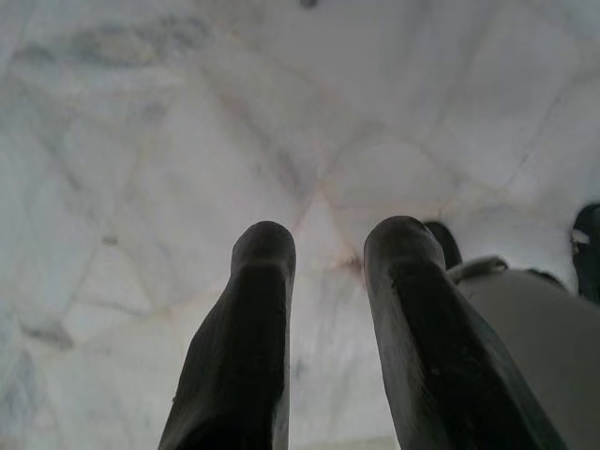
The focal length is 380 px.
- the point at (346, 249) depth estimate: 60.8 cm
- camera range to the point at (450, 38): 55.6 cm
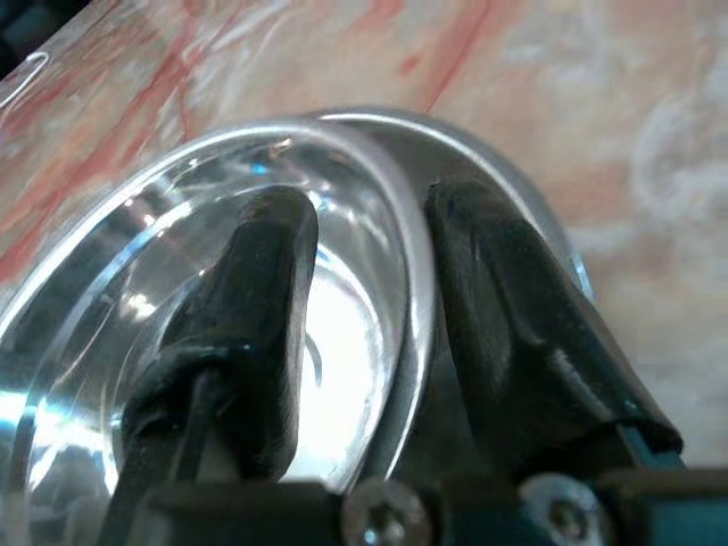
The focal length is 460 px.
- the point at (537, 127) depth estimate: 15.9 cm
- camera range to the point at (710, 64): 14.2 cm
